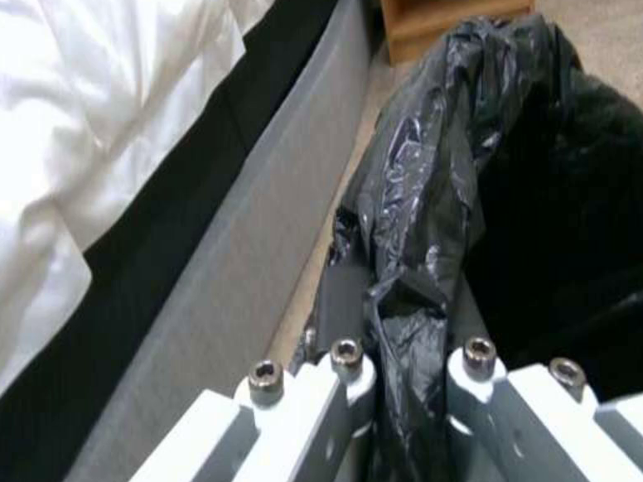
Operator: Is point (95, 465) set back farther from the camera than point (22, 480)?
Robot: Yes
Operator: Work out how far point (362, 390) is from the camera's viewpoint.
Robot: About 8.7 cm
Operator: From where the camera stands, is point (413, 29) or point (247, 219) closer?
Robot: Point (247, 219)
Operator: what depth is point (231, 433) at
Robot: About 7.9 cm
